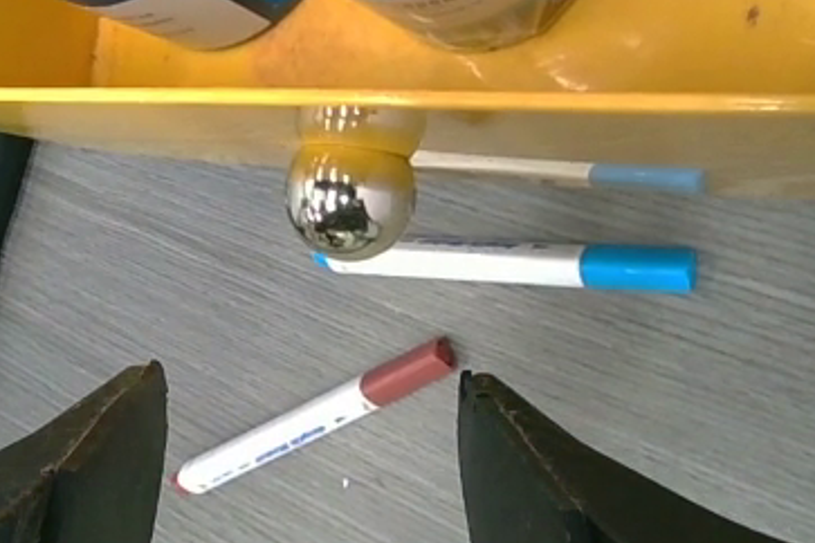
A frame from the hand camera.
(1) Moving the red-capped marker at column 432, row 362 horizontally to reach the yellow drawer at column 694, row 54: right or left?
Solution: right
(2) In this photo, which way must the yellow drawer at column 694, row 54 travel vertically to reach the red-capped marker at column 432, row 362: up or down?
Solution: down
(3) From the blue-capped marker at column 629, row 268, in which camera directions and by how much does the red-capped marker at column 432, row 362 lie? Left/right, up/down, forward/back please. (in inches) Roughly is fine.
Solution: left 2, down 1, forward 1
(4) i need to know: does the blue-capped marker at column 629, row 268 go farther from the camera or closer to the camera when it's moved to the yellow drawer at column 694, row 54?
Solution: closer
